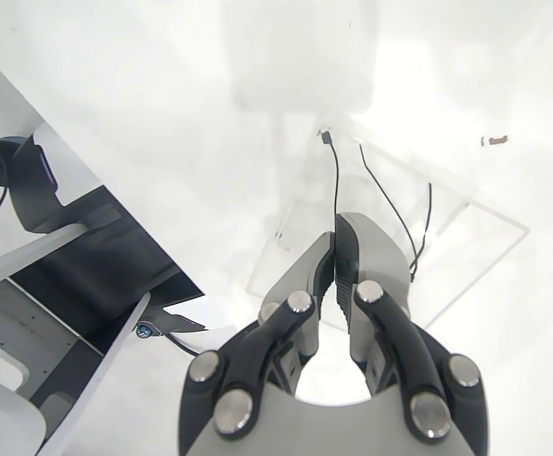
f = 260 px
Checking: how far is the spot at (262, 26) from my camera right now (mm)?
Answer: 117 millimetres
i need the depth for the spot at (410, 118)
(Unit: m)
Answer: 0.113 metres
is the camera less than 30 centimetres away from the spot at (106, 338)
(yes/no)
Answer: no
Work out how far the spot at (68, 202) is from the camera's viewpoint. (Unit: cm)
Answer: 66.0 centimetres
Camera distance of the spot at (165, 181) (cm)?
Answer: 17.1 centimetres
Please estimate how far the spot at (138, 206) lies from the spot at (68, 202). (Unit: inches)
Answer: 23.0 inches
